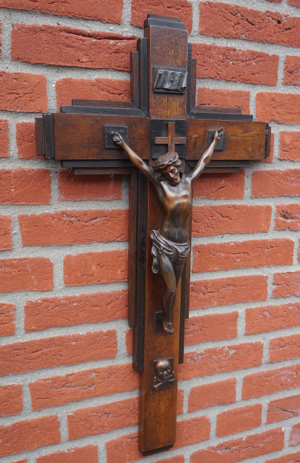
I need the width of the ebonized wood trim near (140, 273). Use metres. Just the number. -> 0.012
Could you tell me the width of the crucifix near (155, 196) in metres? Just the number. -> 0.325
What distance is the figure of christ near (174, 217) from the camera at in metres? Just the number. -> 0.763
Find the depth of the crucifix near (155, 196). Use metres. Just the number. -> 0.794
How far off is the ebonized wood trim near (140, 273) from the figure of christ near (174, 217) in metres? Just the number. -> 0.108
